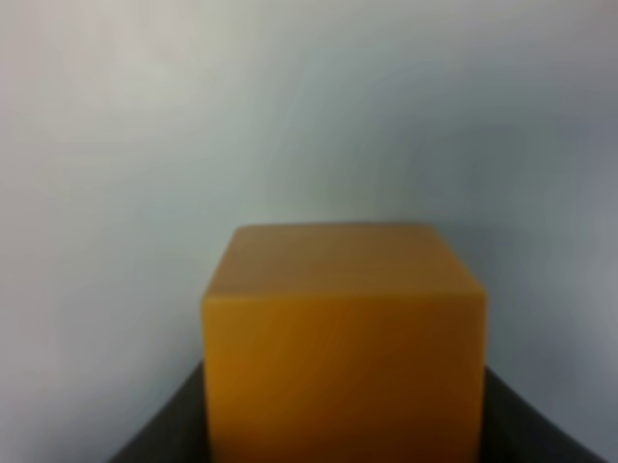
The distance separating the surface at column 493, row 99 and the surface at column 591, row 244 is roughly 4.2 cm.
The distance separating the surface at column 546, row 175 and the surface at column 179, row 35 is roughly 8.6 cm.
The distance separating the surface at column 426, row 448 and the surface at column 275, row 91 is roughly 7.6 cm.
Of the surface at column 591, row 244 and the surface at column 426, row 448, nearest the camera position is the surface at column 426, row 448.
